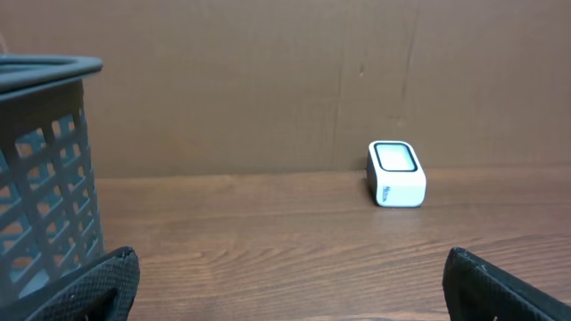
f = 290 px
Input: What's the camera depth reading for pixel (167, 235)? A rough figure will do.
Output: 467 mm
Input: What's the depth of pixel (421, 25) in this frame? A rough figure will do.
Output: 579 mm
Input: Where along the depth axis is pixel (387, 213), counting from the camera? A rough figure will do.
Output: 528 mm
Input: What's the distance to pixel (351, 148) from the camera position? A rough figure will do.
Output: 678 mm
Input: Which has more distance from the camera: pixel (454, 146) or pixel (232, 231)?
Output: pixel (454, 146)
